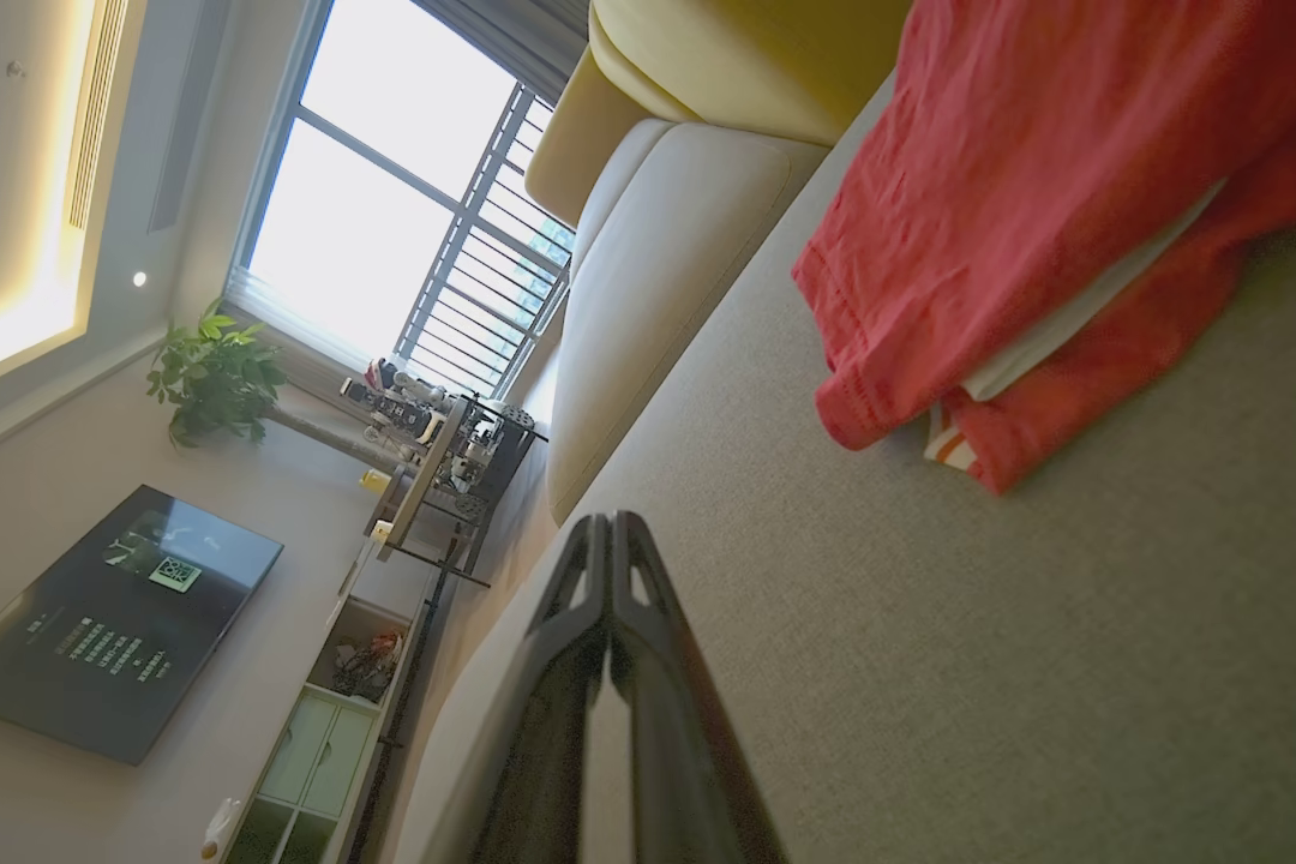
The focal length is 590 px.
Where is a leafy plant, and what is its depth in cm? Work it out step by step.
Pixel: (214, 376)
Opposite edges: (172, 403), (278, 350)
Apparent span = √((278 − 172)² + (403 − 350)²) = 119 px
True span ≈ 62.9 cm
Distance = focal length × true span ÷ apparent span = 590 × 62.9 ÷ 119 = 311.9 cm
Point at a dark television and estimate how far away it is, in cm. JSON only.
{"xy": [81, 664], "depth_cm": 223.5}
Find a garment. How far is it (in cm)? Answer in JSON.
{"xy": [1078, 109], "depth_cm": 14.7}
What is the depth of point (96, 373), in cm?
321.2
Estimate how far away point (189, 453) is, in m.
3.244
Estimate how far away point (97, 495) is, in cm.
281.0
